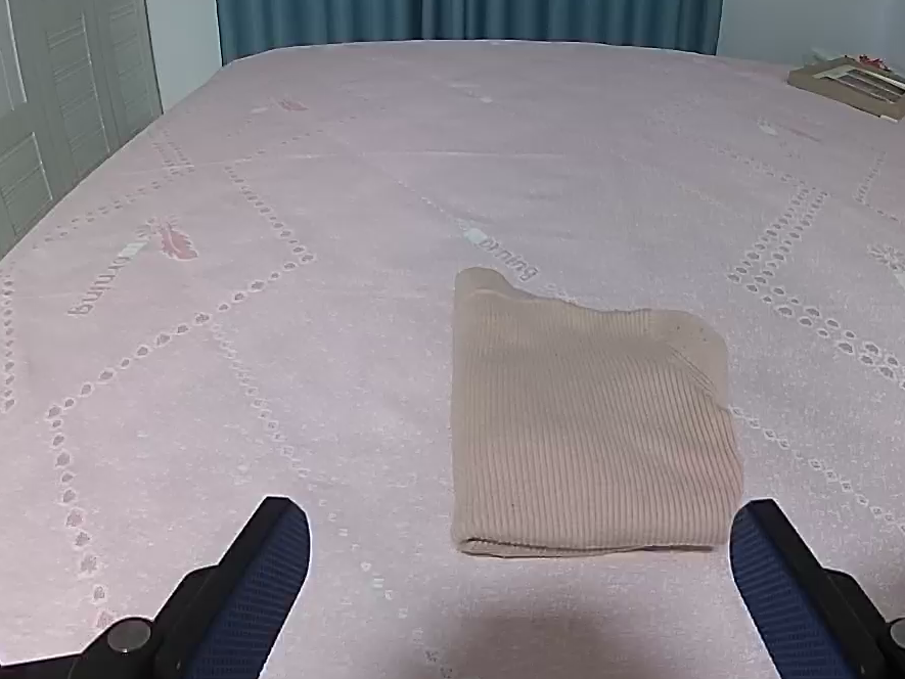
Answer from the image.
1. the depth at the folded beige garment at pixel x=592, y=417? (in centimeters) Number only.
49
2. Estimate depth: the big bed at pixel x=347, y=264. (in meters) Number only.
0.68
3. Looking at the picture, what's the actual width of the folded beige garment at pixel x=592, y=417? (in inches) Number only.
9
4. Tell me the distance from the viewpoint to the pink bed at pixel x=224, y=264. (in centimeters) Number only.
68
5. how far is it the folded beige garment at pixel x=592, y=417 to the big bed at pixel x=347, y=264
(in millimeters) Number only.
350
